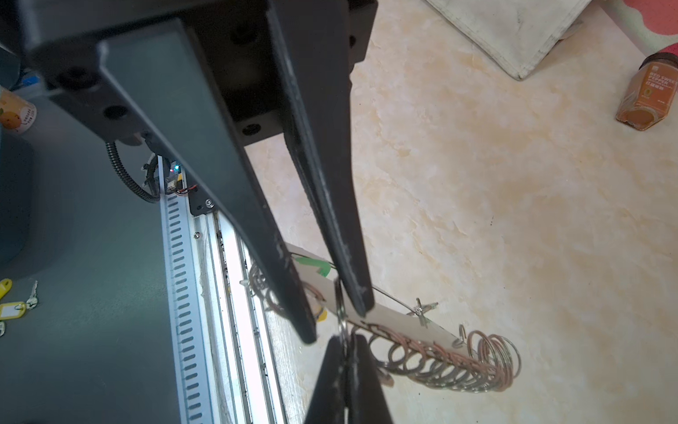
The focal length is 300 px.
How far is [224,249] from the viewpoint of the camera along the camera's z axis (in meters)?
0.470

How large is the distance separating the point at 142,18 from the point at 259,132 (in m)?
0.058

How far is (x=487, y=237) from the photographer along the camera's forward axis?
1.379 ft

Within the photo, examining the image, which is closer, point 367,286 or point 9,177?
point 367,286

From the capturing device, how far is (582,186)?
16.58 inches

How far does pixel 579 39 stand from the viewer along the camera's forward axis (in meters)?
0.480

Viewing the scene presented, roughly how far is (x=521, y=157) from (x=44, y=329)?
0.754 metres

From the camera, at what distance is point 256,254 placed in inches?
2.92

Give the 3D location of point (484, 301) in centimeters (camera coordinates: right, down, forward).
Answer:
(19.4, 11.0, 40.1)

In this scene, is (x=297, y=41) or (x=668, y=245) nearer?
(x=297, y=41)

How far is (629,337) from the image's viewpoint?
37.1cm

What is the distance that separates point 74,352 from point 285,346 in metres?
0.308

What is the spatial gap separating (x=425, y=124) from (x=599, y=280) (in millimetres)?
308

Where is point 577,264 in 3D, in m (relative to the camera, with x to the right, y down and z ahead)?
(0.320, 0.064, 0.398)

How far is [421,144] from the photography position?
46.8 cm

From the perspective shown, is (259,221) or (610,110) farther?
(610,110)

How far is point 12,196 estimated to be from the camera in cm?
48.6
